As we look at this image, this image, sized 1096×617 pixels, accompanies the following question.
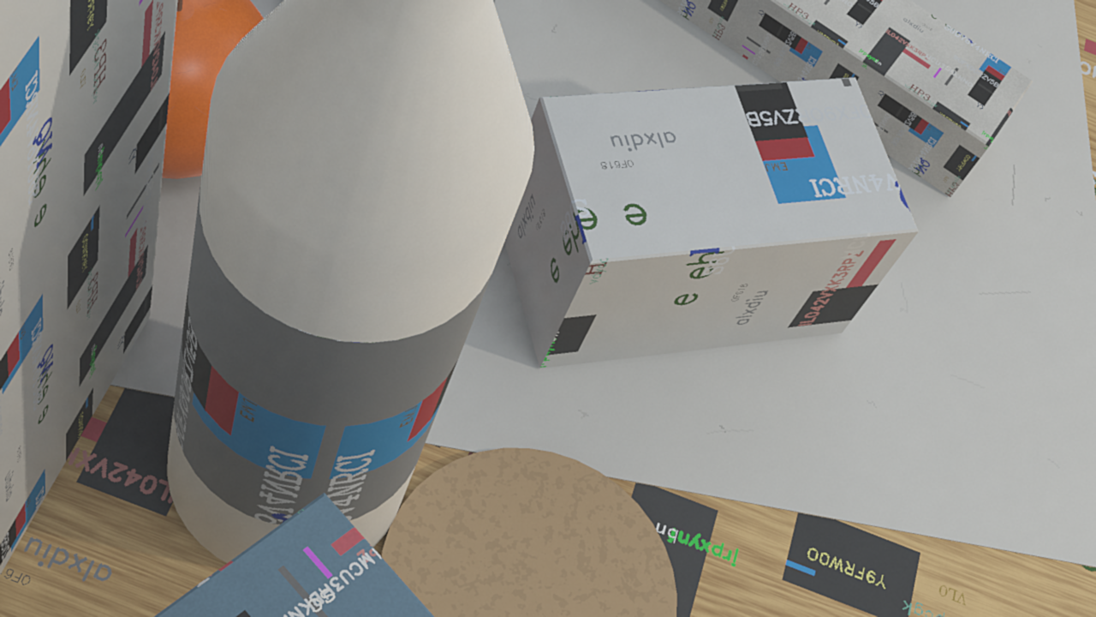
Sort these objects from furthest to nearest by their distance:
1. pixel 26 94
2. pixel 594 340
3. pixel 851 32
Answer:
pixel 851 32 > pixel 594 340 > pixel 26 94

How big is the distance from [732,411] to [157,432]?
198mm

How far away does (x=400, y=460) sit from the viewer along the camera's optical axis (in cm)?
49.3

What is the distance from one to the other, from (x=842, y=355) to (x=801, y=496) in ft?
0.205

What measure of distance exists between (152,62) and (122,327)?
0.405 ft

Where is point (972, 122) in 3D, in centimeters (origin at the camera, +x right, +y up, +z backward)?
(16.1, 7.0, -65.9)

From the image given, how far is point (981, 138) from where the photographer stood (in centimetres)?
65.6

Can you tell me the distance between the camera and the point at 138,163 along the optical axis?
47.2 cm

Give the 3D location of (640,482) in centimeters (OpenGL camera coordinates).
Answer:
(3.1, -5.9, -58.7)

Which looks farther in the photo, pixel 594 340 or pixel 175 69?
pixel 594 340

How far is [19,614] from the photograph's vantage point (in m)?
0.515

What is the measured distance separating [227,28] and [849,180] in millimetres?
212

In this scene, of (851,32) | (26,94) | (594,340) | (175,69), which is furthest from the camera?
(851,32)

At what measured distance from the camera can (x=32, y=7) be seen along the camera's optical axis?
0.338 meters

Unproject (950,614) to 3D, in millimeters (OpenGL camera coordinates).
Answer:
(137, -104, -590)

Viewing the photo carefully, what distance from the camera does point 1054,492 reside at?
62.5cm

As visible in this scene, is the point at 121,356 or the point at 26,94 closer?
the point at 26,94

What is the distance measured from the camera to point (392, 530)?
552mm

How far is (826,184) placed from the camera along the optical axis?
0.581 m

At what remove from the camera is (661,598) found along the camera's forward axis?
1.843ft

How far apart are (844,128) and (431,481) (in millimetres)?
185

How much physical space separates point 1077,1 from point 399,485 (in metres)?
0.416

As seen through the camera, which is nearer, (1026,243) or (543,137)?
(543,137)
